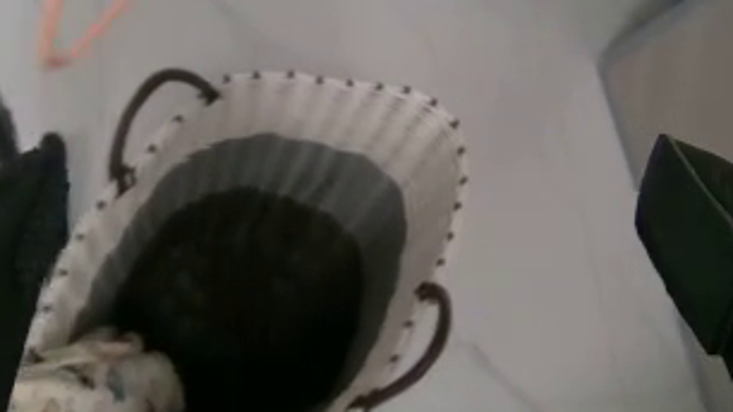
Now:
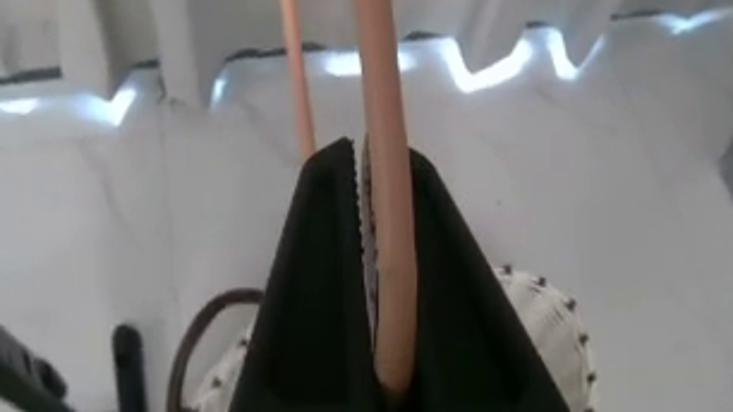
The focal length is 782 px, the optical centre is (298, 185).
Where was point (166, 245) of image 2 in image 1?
[95, 68]
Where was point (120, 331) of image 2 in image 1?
[48, 137]
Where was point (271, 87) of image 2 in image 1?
out of view
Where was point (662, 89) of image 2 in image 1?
out of view
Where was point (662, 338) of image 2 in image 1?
[526, 199]
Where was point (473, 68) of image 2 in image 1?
out of view
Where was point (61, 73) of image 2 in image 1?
out of view
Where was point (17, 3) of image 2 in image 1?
out of view
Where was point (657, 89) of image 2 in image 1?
out of view
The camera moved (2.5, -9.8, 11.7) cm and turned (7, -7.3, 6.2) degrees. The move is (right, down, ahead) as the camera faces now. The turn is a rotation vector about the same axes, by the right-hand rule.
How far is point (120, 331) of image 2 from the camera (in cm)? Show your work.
In image 1: (48, 137)
Lens distortion: small
With the camera's turn undone = (48, 137) rotated by (-7, 7.3, -6.2) degrees = (155, 254)
Disparity in y = 254 - 331 = -77 px
Pixels from centre = 254 - 185 = 69 px
Depth = (focal length * move down - pixels from centre * move ahead) / disparity = (782 * (-9.8) - 69 * 11.7) / (-77) = (-7663.6 - 807.3) / (-77) = -8470.9 / (-77) = 110.0 cm
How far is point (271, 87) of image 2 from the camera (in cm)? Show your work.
In image 1: out of view, so can't triangulate
Depth: about 131.9 cm
